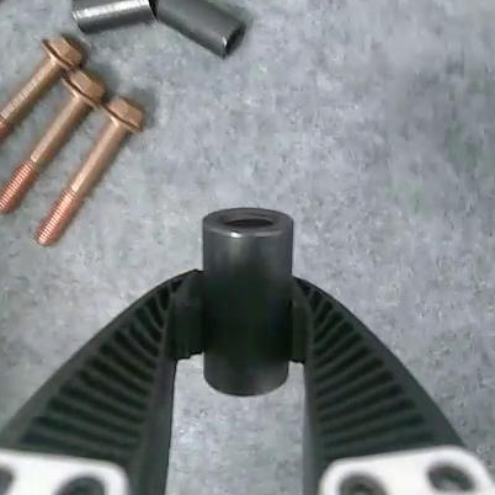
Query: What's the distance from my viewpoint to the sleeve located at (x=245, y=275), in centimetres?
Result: Approximately 11.4 cm
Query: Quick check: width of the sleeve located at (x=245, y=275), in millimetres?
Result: Approximately 19 mm
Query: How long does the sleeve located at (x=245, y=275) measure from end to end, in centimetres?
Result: Approximately 4.1 cm
